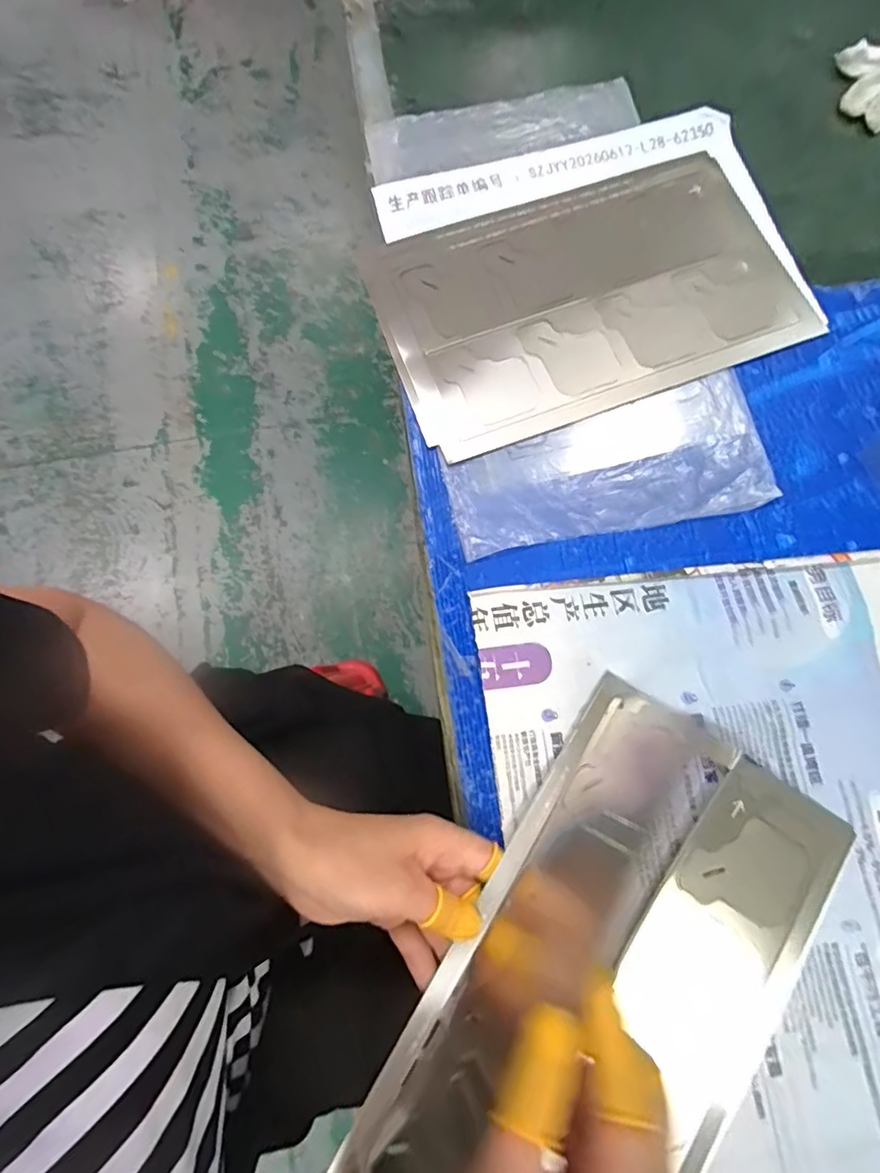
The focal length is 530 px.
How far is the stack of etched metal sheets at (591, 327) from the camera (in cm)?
40.3
